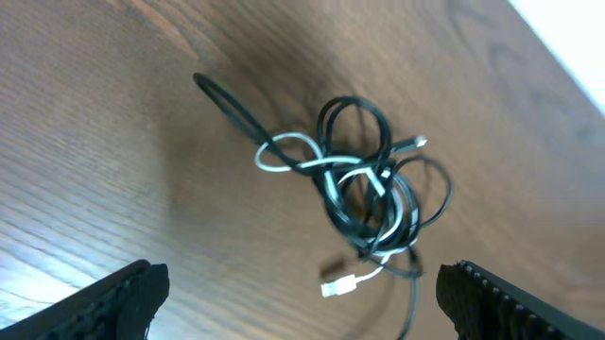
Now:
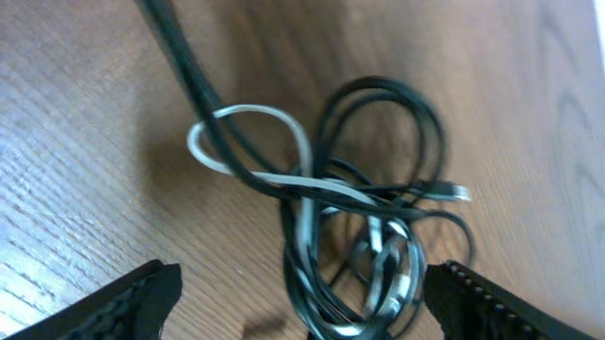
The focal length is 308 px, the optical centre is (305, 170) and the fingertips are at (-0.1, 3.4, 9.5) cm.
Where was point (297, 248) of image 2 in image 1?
[331, 201]
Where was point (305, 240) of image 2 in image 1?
[334, 196]
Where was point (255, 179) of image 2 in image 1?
[297, 168]
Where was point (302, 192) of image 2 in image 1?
[322, 169]
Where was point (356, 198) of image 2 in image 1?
[356, 163]
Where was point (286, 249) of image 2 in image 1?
[325, 203]
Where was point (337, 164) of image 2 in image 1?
[337, 151]
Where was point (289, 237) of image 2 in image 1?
[325, 197]
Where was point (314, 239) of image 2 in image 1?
[339, 194]
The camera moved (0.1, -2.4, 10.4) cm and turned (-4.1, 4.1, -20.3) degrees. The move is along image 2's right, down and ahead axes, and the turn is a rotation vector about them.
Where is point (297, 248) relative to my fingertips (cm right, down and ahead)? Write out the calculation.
In image 1: (331, 201)
Lens distortion: small
Without the rotation = (331, 201) rotated by (4.1, -4.1, 20.3) degrees = (301, 182)
Disparity in y = 182 - 248 = -66 px
Pixels from centre = 182 - 170 = 12 px
Depth = (focal length * move down - pixels from centre * move ahead) / disparity = (308 * (-2.4) - 12 * 10.4) / (-66) = (-739.2 - 124.8) / (-66) = -864 / (-66) = 13.1 cm
Right of the camera = (x - centre x) * depth / focal length = (297 - 305) * 13.1 / 308 = -0.3 cm
Down from the camera = (y - centre y) * depth / focal length = (248 - 170) * 13.1 / 308 = 3.3 cm
From the fingertips = (right, down, depth) - fingertips = (-0.3, 3.3, 13.1) - (-0.1, 3.4, 9.5) = (-0.2, -0.1, 3.6) cm
Would closing now pinch that exact spot? no
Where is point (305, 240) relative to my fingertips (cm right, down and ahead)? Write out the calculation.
In image 1: (334, 196)
Lens distortion: small
Without the rotation = (334, 196) rotated by (4.1, -4.1, 20.3) degrees = (305, 179)
Disparity in y = 179 - 240 = -61 px
Pixels from centre = 179 - 170 = 9 px
Depth = (focal length * move down - pixels from centre * move ahead) / disparity = (308 * (-2.4) - 9 * 10.4) / (-61) = (-739.2 - 93.6) / (-61) = -832.8 / (-61) = 13.7 cm
Right of the camera = (x - centre x) * depth / focal length = (305 - 305) * 13.7 / 308 = 0.0 cm
Down from the camera = (y - centre y) * depth / focal length = (240 - 170) * 13.7 / 308 = 3.1 cm
From the fingertips = (right, down, depth) - fingertips = (0.0, 3.1, 13.7) - (-0.1, 3.4, 9.5) = (0.1, -0.3, 4.2) cm
Would closing now pinch that exact spot? no
